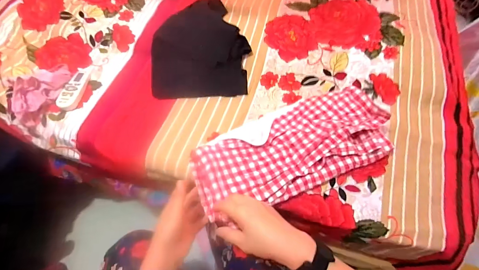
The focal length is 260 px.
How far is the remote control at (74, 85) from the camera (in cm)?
60.4
